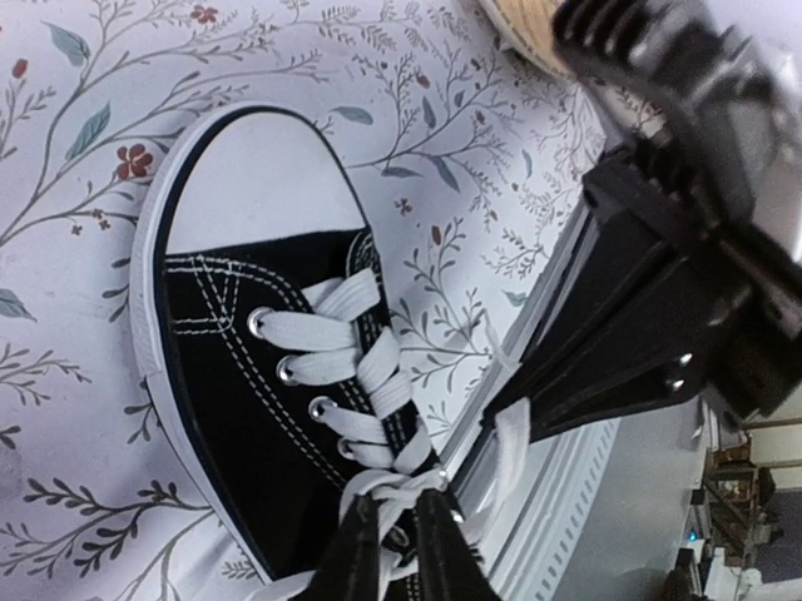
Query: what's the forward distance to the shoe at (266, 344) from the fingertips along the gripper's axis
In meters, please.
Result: Estimated 0.041 m.
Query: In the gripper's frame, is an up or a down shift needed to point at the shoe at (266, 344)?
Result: The gripper should go up.
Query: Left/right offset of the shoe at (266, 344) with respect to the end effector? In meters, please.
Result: Close to 0.039 m to the left.
